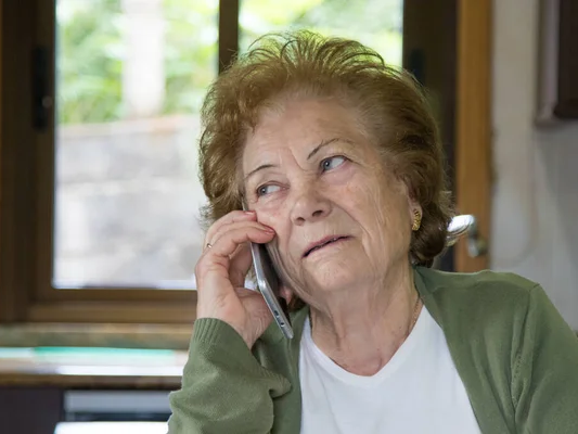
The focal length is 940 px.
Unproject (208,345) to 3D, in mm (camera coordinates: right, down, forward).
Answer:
(-114, 182, 1327)

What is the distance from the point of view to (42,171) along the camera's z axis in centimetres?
281

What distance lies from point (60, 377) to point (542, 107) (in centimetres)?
146

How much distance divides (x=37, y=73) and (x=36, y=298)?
0.67 metres

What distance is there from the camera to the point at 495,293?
135cm

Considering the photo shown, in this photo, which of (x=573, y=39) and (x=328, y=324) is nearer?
(x=328, y=324)

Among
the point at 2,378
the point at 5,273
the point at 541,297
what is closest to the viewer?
the point at 541,297

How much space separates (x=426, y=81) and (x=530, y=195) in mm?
455

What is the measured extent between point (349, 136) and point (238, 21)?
1496 millimetres

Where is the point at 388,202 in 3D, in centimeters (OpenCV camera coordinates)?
(15, -2, 138)

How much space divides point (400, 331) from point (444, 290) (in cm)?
9

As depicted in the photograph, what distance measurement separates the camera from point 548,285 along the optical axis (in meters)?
2.66

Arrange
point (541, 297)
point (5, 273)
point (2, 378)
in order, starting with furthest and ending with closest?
point (5, 273), point (2, 378), point (541, 297)

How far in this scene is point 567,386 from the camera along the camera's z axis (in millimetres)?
1223

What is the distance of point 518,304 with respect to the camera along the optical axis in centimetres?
132

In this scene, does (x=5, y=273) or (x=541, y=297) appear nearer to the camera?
(x=541, y=297)

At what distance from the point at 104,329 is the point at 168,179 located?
0.60 m

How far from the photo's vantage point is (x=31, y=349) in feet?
8.58

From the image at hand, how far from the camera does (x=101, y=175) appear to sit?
10.7 feet

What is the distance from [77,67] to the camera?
2932 mm

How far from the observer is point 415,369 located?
4.38 feet

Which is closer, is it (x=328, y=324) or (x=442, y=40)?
(x=328, y=324)

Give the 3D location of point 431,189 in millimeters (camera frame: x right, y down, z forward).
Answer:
(221, -43, 1459)
